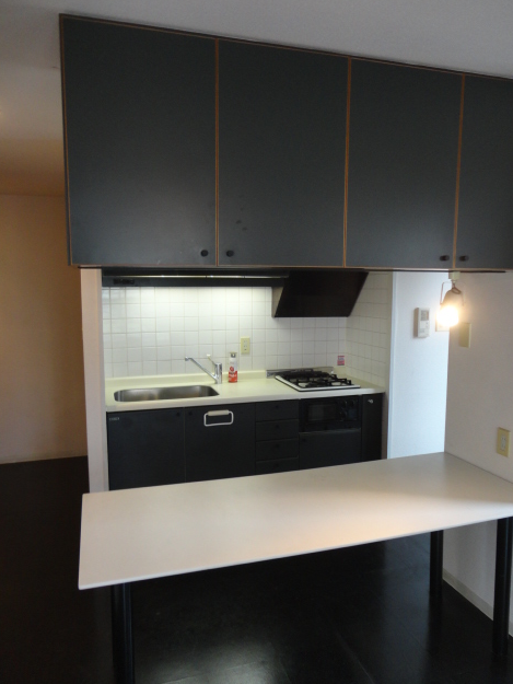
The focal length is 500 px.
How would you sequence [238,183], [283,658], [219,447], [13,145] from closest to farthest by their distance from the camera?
1. [238,183]
2. [283,658]
3. [13,145]
4. [219,447]

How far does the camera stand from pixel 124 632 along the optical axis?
1620 mm

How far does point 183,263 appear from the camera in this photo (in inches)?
69.6

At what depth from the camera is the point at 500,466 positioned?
2.31m

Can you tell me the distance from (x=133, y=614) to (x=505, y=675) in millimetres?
1696

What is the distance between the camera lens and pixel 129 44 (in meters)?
1.64

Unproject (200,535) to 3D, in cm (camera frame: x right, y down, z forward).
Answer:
(-19, 66, 169)

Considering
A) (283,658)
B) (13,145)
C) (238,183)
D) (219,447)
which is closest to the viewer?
(238,183)

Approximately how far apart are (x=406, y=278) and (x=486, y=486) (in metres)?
1.91

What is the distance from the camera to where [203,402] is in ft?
11.3

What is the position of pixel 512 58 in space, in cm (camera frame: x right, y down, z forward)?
(98, -109, 192)

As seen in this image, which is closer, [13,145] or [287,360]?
[13,145]

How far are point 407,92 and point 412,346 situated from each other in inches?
86.2

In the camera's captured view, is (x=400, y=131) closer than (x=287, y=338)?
Yes

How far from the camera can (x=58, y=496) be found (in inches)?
156

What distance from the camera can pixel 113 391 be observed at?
363cm

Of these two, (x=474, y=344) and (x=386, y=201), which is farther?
(x=474, y=344)

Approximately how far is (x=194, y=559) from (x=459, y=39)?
1.98 metres

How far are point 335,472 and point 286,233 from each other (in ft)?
3.69

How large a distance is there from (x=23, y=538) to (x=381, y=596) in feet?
7.49

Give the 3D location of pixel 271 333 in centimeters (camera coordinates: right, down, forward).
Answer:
(13, -7, 423)

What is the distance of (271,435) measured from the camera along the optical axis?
3.66 m

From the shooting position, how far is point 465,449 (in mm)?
2525
